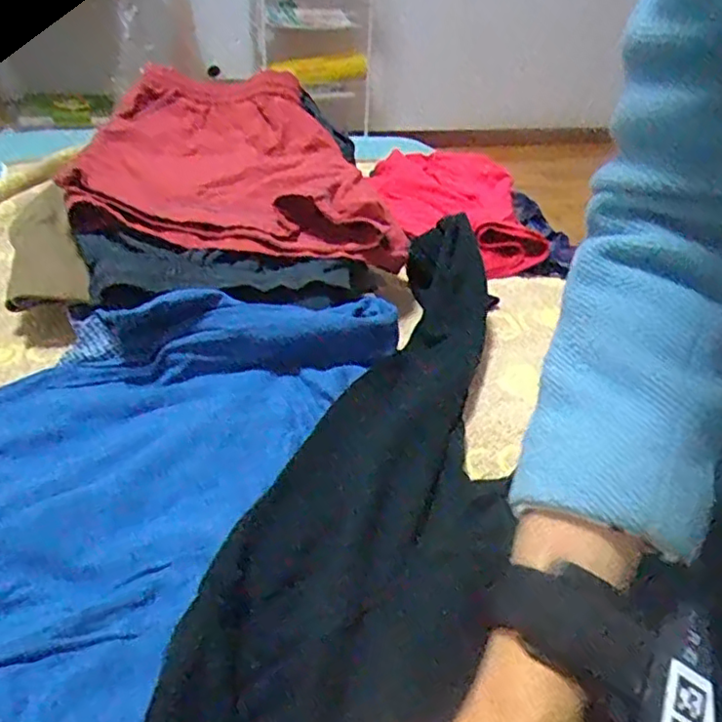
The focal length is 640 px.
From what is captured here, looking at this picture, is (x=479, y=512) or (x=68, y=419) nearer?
(x=479, y=512)

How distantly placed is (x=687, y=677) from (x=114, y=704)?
239 millimetres

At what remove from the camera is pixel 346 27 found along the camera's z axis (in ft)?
7.517

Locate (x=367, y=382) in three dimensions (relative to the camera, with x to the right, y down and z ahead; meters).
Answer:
(0.005, 0.016, 0.466)

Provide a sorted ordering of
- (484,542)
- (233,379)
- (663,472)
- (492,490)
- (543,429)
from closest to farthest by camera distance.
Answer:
1. (663,472)
2. (543,429)
3. (484,542)
4. (492,490)
5. (233,379)

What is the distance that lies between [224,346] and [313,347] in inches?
2.62

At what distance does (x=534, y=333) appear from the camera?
606mm

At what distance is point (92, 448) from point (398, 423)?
0.648 feet

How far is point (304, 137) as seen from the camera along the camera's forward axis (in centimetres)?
75.5

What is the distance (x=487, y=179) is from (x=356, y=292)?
409 mm

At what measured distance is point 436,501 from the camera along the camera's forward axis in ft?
1.274

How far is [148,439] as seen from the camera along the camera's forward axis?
0.415m

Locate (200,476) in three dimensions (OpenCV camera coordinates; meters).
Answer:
(-0.098, 0.071, 0.393)

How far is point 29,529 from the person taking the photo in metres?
0.352

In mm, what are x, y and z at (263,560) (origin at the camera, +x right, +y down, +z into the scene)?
(-49, 102, 327)

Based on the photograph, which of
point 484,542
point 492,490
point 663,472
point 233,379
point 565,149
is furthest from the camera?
point 565,149

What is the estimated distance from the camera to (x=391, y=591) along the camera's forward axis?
0.333 metres

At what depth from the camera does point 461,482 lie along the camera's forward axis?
1.333 ft

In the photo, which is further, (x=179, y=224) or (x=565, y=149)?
(x=565, y=149)

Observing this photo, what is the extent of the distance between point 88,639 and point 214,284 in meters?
0.276

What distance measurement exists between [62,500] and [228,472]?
3.71 inches

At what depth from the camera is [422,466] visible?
1.337 feet
